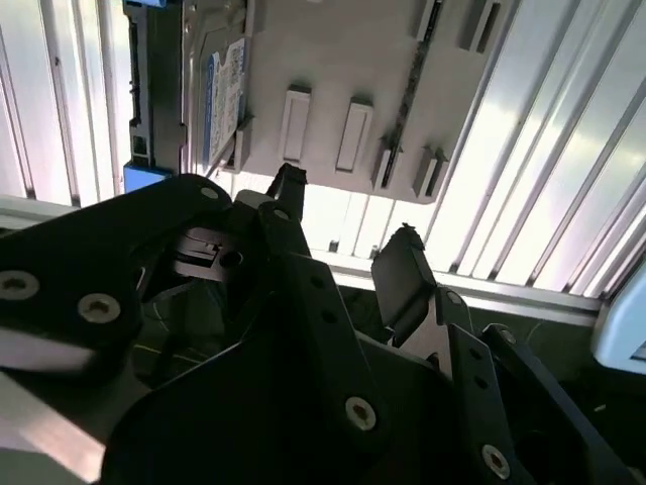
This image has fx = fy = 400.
### From the camera, how far is point (549, 281)? A rough figure will do.
roughly 39 centimetres

### For the log: distance between point (259, 250) and point (467, 284)? A rough figure will do.
roughly 34 centimetres

### Seen from the camera, which is farther off, point (409, 42) or point (259, 250)?
point (409, 42)

### How much distance separates the camera from point (553, 121)? A rough figure will do.
roughly 31 centimetres

### how far away is point (114, 312) from the camera in this shot
A rough figure will do.
roughly 6 centimetres

### How far is it from point (460, 56) over to point (549, 281)? A rough figure will do.
roughly 24 centimetres

### Ranking point (467, 284) and point (460, 56) by distance from the camera, which comes out farther?
point (467, 284)

